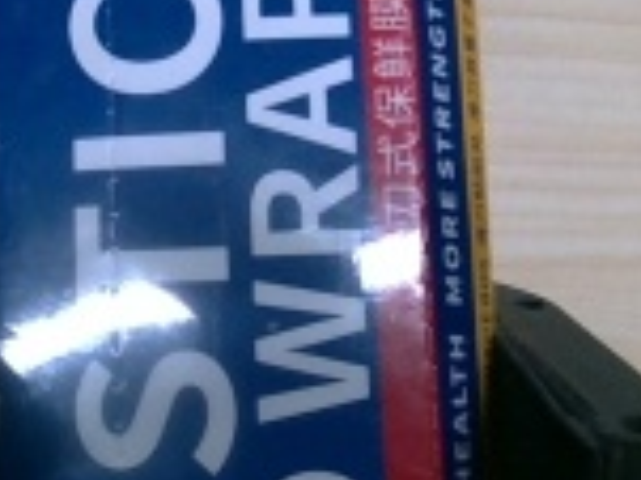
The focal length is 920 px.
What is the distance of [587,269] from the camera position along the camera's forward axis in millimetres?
258

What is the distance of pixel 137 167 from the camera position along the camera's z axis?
3.11 inches

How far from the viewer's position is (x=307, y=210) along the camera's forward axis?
0.264 ft

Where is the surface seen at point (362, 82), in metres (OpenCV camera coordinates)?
(0.003, -0.014, 0.083)

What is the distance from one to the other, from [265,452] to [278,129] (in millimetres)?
28

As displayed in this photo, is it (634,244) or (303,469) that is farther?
(634,244)

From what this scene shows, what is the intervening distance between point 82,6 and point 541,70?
0.20 meters

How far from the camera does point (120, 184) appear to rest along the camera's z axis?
0.258ft

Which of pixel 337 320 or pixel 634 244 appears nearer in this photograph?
pixel 337 320

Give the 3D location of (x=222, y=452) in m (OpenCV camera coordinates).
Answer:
(-0.008, 0.018, 0.076)

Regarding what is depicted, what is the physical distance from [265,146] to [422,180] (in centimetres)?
1.4

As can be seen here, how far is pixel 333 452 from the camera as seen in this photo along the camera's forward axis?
77mm

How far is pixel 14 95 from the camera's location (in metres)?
0.08

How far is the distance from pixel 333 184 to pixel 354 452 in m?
0.02

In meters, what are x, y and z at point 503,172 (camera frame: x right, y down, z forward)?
(0.045, -0.017, 0.253)

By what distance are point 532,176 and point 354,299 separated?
0.18 metres

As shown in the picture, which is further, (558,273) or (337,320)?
(558,273)

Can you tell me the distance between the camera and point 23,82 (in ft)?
0.26

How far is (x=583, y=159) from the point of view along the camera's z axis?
261 millimetres

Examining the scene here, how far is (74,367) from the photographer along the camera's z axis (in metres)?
0.08
